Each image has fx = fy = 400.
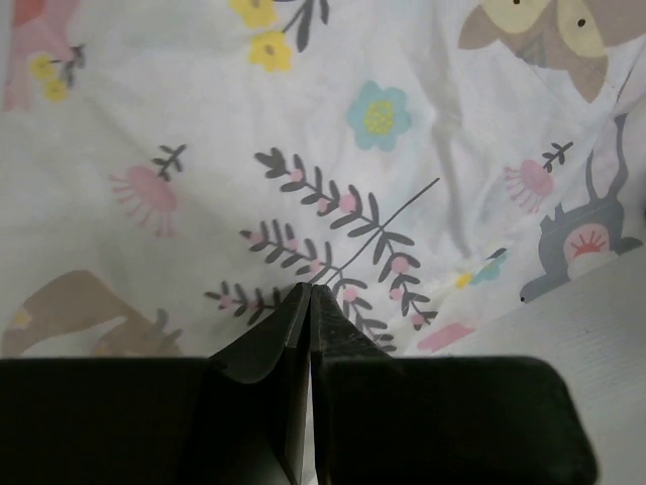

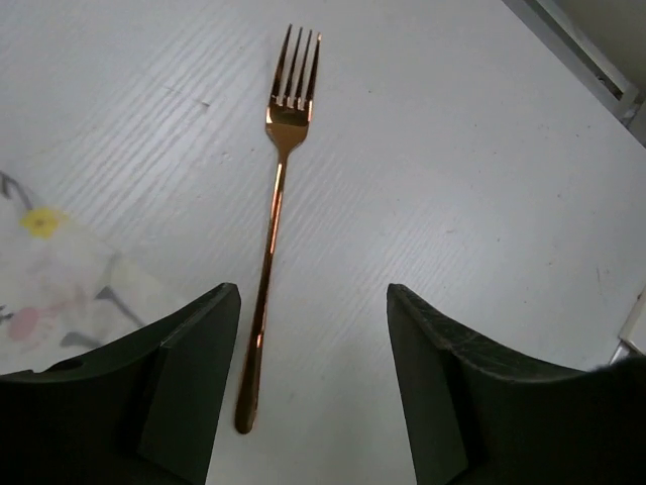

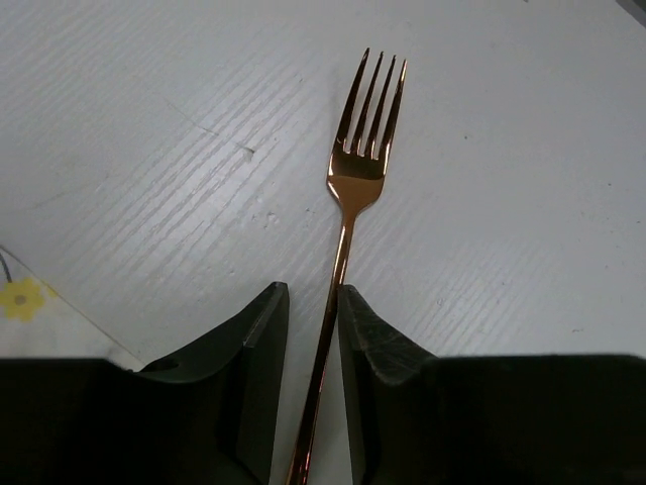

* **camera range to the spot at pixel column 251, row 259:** 0.148 m
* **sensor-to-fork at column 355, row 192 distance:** 0.155 m
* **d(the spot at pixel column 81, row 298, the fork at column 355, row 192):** 0.106 m
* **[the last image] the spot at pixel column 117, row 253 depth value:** 0.140 m
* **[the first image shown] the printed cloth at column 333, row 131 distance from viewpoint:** 0.155 m
